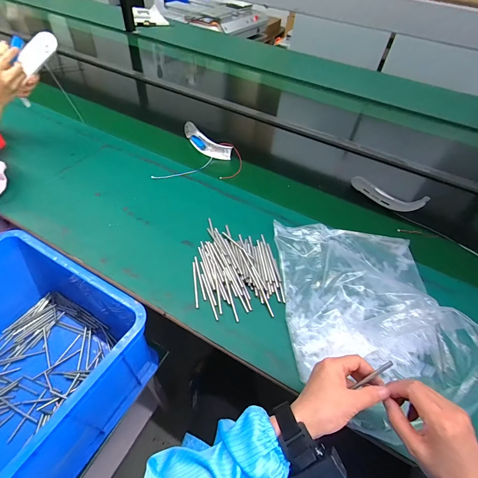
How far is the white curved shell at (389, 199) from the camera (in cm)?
78.3
